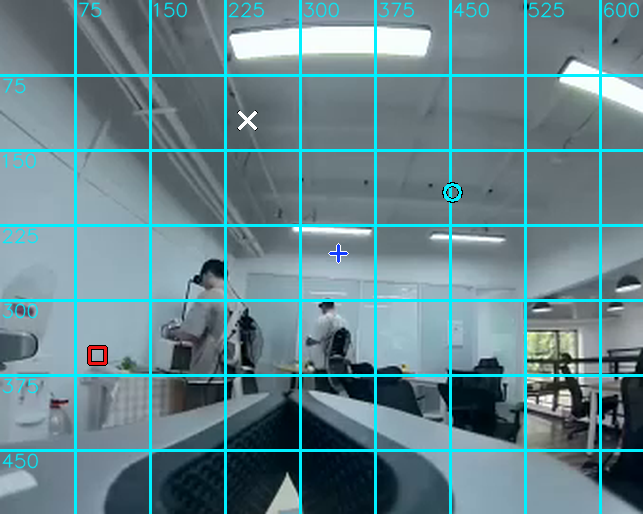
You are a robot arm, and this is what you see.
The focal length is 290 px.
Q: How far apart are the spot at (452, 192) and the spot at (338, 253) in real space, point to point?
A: 228 centimeters.
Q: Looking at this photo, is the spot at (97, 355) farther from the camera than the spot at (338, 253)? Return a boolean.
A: False
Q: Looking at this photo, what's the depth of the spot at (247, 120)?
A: 228 centimeters.
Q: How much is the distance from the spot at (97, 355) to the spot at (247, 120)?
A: 239 centimeters.
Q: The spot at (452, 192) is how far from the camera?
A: 444 centimeters.
